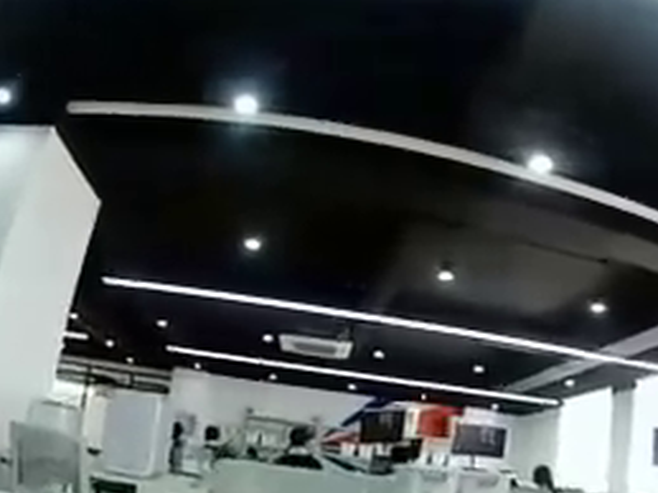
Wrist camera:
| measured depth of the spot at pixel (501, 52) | 8.4 feet |
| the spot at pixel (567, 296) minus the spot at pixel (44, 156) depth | 6.0 feet |
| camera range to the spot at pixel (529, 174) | 9.5 feet |
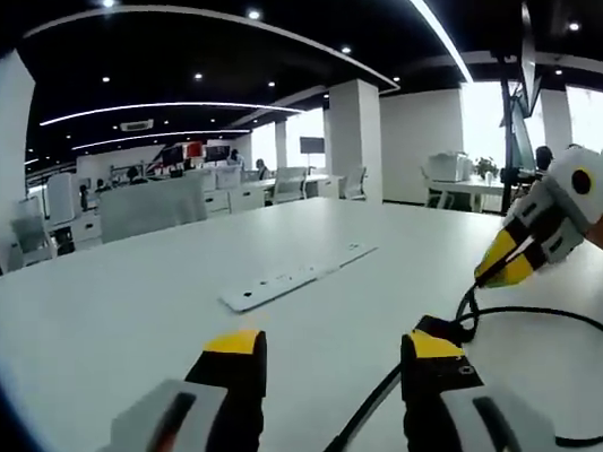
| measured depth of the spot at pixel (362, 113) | 12.5 feet |
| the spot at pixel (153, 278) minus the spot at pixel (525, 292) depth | 0.5 feet |
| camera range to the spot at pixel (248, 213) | 2.9 feet |
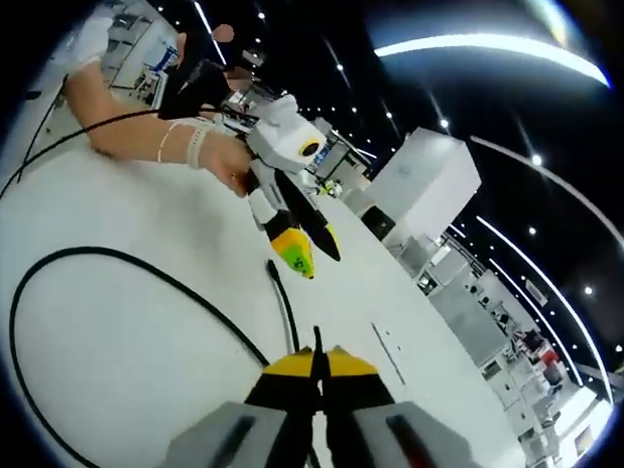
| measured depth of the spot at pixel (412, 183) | 9.0 feet |
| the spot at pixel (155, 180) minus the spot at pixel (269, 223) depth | 0.2 feet |
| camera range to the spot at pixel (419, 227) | 9.4 feet |
